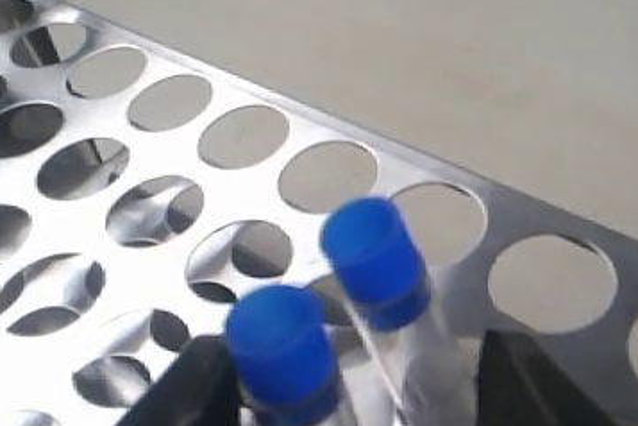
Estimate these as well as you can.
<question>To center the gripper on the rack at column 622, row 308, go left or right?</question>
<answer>right</answer>
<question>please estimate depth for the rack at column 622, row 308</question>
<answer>14.4 cm</answer>
